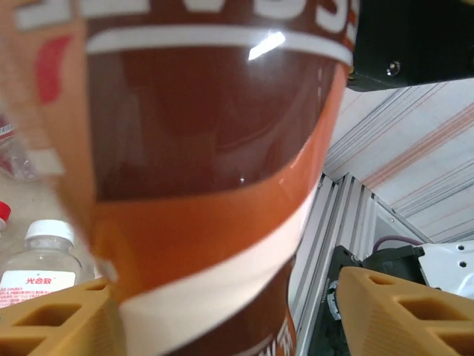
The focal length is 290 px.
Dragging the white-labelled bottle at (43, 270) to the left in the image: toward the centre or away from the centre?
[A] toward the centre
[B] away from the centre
[B] away from the centre
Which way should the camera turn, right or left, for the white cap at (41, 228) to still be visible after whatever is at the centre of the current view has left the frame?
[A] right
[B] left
[B] left
